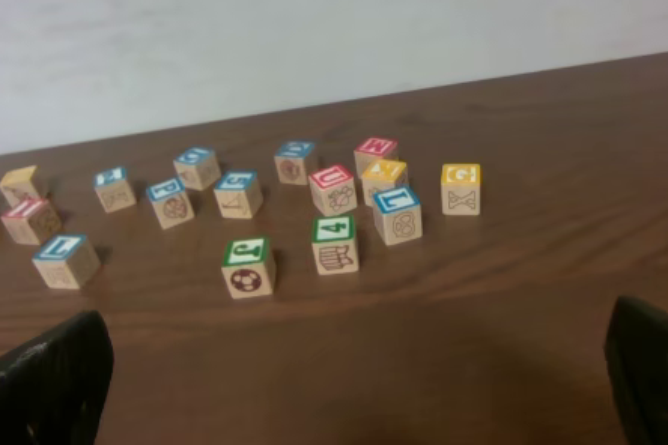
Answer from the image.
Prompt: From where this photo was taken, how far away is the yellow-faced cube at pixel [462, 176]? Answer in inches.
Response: The camera is 15.3 in from the yellow-faced cube at pixel [462, 176].

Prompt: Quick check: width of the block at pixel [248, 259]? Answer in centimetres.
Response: The block at pixel [248, 259]: about 3.6 cm.

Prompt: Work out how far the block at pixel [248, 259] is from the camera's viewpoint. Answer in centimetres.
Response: Its depth is about 33.5 cm.

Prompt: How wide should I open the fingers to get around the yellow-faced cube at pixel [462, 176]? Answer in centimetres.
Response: I'd estimate 2.9 cm.

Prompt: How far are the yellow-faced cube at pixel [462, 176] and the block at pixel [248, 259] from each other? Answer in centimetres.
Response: My estimate is 17.6 cm.

